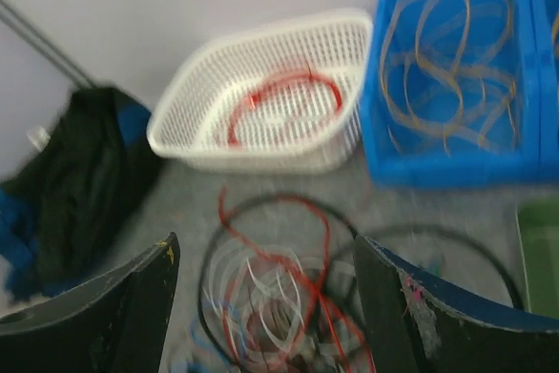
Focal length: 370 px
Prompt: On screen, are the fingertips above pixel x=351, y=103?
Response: no

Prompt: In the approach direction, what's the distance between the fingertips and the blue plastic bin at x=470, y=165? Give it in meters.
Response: 0.17 m

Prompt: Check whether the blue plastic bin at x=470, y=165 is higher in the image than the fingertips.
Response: yes

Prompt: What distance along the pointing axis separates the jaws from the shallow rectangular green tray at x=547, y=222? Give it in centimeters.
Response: 11 cm

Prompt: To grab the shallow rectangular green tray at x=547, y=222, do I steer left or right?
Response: right

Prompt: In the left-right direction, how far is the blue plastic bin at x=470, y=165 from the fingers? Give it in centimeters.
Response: 20 cm to the right

